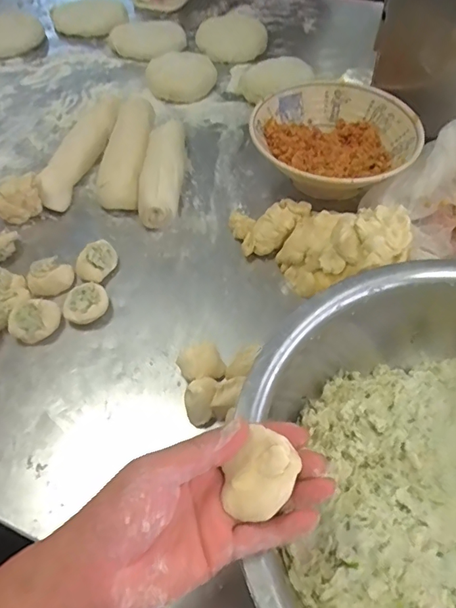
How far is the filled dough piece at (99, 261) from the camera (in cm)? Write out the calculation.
Edge pixels: (111, 244), (78, 277)
True size ~ 5.7 cm
Apparent size = sqrt((111 - 78)**2 + (277 - 244)**2) = 47 px
Focal length ~ 480 px
Distance from the camera = focal length * true size / apparent size = 480 * 5.7 / 47 = 58.2 cm
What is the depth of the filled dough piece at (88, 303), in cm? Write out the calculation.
Edge pixels: (63, 304), (109, 304)
True size ~ 5.3 cm
Apparent size = 109 - 63 = 46 px
Distance from the camera = focal length * true size / apparent size = 480 * 5.3 / 46 = 55.3 cm
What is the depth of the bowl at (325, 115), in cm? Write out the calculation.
Edge pixels: (250, 136), (425, 136)
True size ~ 23.9 cm
Apparent size = 425 - 250 = 175 px
Distance from the camera = focal length * true size / apparent size = 480 * 23.9 / 175 = 65.6 cm
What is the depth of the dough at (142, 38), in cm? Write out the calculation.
Edge pixels: (108, 42), (186, 38)
True size ~ 14.7 cm
Apparent size = sqrt((186 - 108)**2 + (42 - 38)**2) = 78 px
Distance from the camera = focal length * true size / apparent size = 480 * 14.7 / 78 = 90.5 cm
